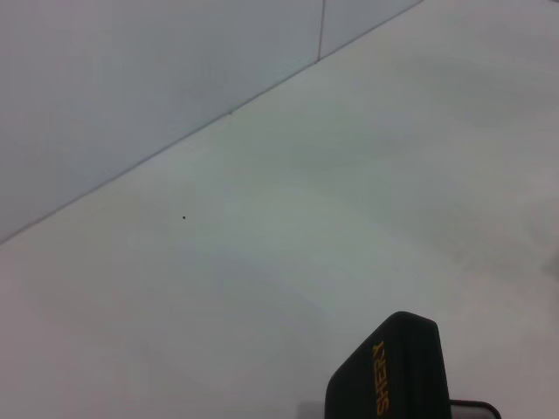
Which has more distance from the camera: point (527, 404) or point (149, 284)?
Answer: Point (149, 284)
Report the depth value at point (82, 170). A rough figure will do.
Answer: Roughly 0.39 meters
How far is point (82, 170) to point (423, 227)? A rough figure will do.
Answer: Roughly 0.26 meters
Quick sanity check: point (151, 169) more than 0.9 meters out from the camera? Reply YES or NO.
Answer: NO
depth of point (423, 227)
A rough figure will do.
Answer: Roughly 0.40 meters
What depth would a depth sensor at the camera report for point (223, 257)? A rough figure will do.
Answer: Roughly 0.38 meters
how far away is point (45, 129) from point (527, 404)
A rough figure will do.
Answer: Roughly 0.34 meters
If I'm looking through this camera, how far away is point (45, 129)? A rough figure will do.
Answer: Roughly 0.35 meters
